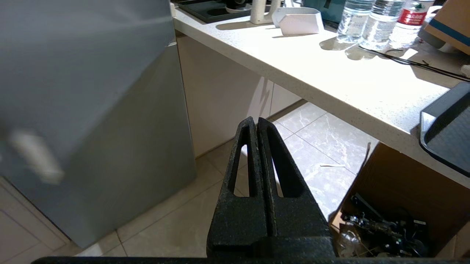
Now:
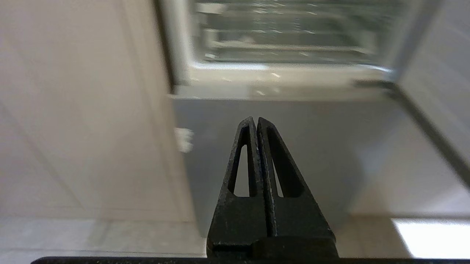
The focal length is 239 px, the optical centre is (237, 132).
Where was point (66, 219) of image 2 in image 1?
out of view
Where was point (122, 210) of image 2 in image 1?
[32, 246]
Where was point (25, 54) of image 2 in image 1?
out of view
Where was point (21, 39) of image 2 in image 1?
out of view
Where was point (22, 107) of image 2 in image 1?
out of view
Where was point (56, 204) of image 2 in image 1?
out of view
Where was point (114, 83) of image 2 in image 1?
out of view
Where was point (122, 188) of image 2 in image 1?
[24, 220]
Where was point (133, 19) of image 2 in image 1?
out of view
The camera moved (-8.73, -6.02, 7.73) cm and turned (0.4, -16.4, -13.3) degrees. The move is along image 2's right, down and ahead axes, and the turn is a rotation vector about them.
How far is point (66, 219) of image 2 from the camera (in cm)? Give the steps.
Same point in image 1: out of view, so can't triangulate
Depth ~ 119.2 cm
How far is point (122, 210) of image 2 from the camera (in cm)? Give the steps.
Same point in image 1: (32, 246)
Lens distortion: small
With the camera's turn undone = (32, 246) rotated by (-0.4, 16.4, 13.3) degrees = (113, 193)
Disparity in y = 193 - 210 = -17 px
Pixels from centre = 193 - 132 = 61 px
Depth = (focal length * move down - pixels from centre * move ahead) / disparity = (239 * (-6.02) - 61 * 7.73) / (-17) = (-1438.78 - 471.53) / (-17) = -1910.31 / (-17) = 112.4 cm
